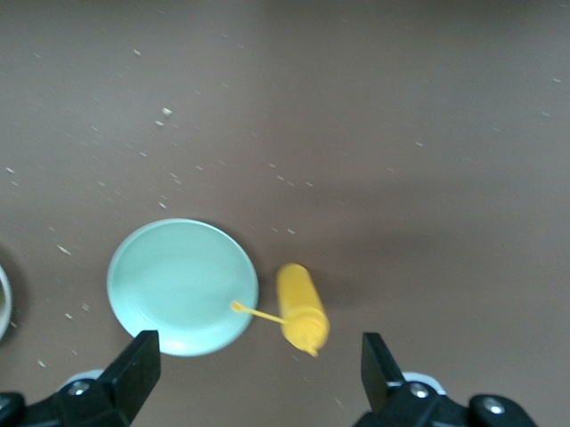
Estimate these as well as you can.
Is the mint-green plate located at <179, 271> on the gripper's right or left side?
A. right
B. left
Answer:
B
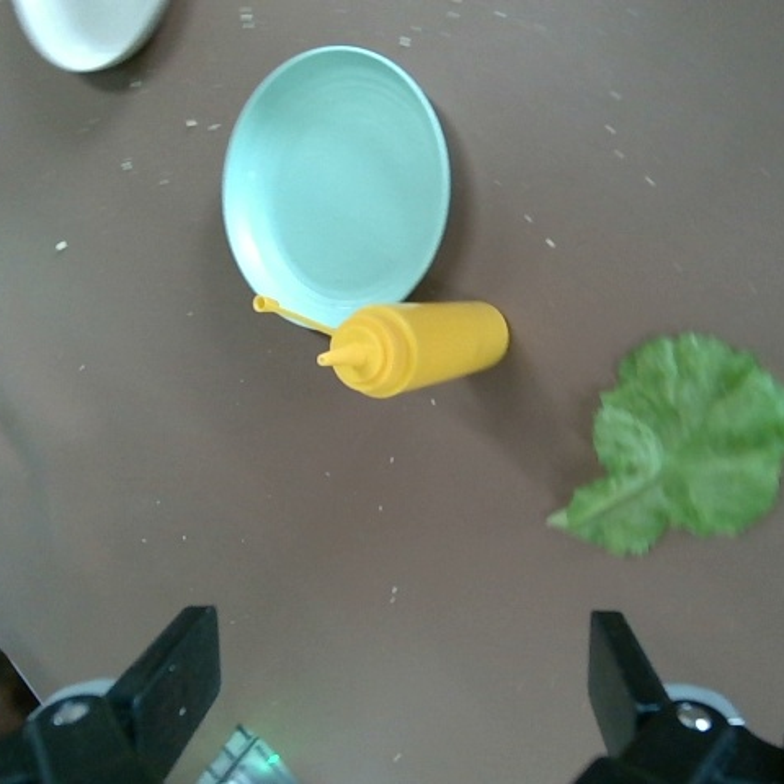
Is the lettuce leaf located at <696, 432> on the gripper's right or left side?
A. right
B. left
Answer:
A
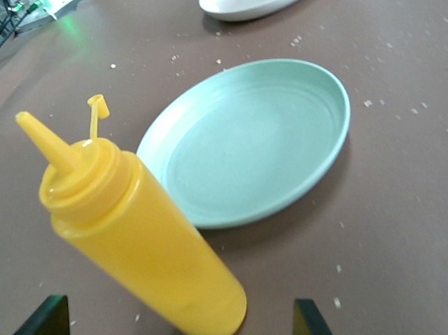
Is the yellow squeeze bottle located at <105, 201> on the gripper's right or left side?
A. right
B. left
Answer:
B
